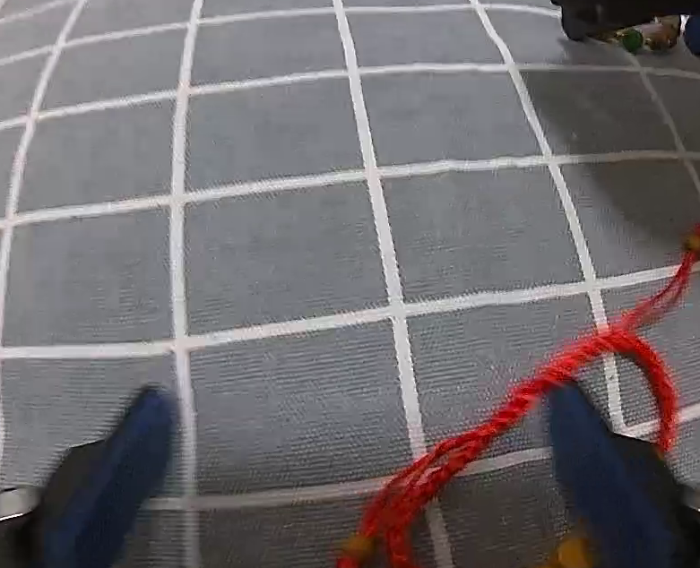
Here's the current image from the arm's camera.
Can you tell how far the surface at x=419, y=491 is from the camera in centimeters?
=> I'd say 10.4 cm.
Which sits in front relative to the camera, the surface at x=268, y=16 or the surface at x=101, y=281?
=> The surface at x=101, y=281 is nearer.
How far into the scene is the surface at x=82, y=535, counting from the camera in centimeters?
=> I'd say 7.0 cm.
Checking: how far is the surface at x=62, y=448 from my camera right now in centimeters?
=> The camera is 10.7 cm from the surface at x=62, y=448.
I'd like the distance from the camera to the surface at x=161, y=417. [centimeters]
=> It's about 10.0 cm away.
